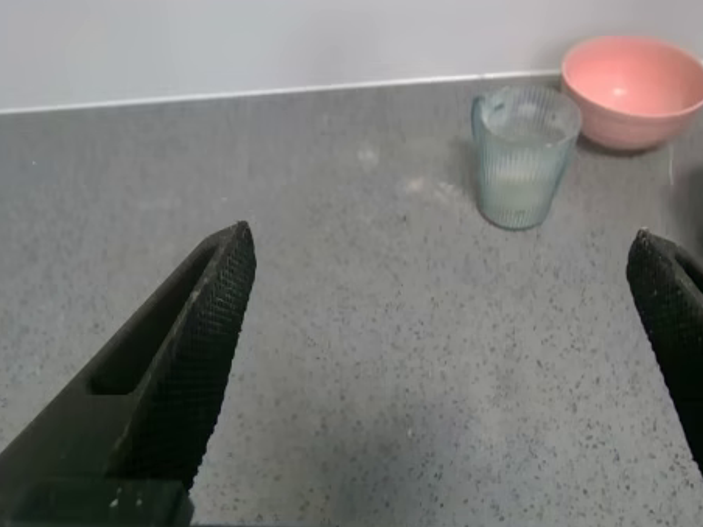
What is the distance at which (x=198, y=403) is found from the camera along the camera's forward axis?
0.092 m

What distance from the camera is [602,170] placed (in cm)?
50.3

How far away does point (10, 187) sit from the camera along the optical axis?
0.588m

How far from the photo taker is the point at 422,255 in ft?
1.517

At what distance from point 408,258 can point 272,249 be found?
0.129 metres

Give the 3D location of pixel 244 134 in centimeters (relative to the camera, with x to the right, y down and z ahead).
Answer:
(-12.4, -15.2, 60.5)

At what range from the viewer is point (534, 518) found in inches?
12.51

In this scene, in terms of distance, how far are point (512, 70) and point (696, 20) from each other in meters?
0.219

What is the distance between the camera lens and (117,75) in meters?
0.649

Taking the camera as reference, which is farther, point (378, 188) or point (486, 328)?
point (378, 188)

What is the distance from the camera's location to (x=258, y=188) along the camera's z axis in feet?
1.783

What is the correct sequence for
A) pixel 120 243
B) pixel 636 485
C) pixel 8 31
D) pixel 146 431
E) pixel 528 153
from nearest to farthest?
pixel 146 431
pixel 636 485
pixel 528 153
pixel 120 243
pixel 8 31

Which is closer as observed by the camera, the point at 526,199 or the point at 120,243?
the point at 526,199

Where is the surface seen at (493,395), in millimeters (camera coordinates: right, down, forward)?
(108, 100, 372)

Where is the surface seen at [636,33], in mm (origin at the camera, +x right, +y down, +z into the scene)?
(345, -279, 574)

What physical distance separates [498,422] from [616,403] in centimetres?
9.0

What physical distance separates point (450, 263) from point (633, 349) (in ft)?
0.549

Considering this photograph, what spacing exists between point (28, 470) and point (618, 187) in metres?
0.534

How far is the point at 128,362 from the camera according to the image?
84mm

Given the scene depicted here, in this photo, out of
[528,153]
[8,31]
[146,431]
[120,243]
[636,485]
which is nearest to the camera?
[146,431]

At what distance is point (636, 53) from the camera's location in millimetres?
519

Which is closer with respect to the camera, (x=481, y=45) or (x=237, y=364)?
(x=237, y=364)

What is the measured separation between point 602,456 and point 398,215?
275mm
